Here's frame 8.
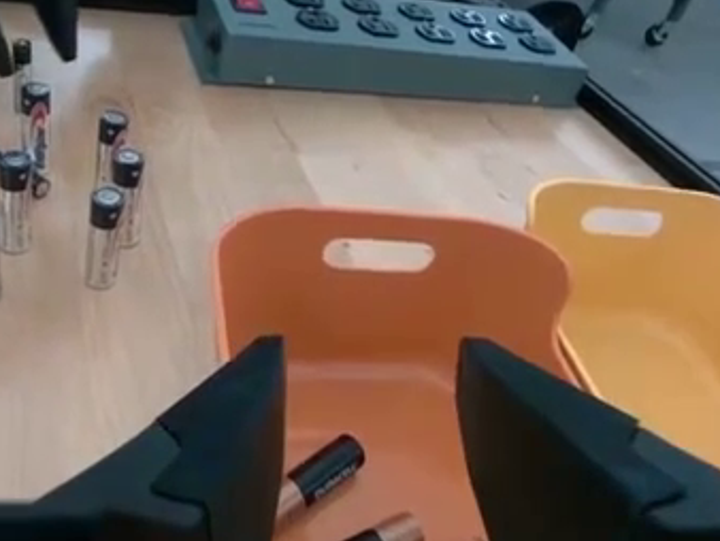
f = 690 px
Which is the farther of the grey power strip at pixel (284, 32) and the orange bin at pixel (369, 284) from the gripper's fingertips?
grey power strip
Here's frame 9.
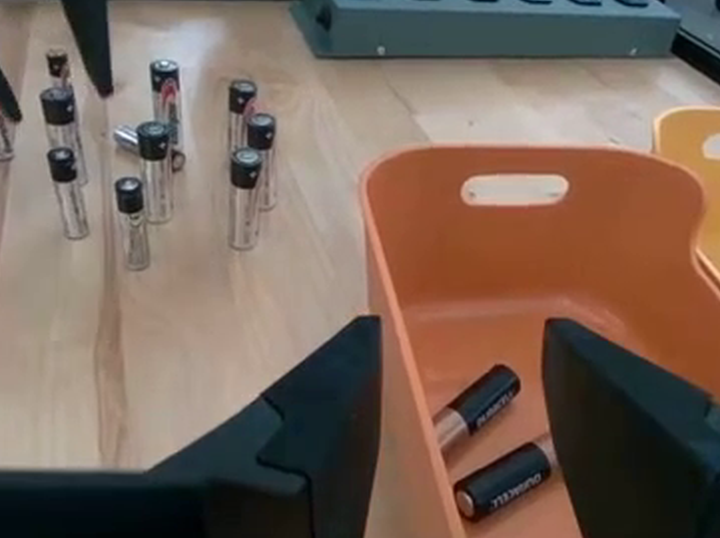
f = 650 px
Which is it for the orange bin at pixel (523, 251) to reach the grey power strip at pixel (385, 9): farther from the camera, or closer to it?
farther
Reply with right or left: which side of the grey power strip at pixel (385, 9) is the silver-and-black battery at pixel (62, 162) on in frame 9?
left
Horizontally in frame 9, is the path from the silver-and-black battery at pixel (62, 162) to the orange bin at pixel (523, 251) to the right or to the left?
right
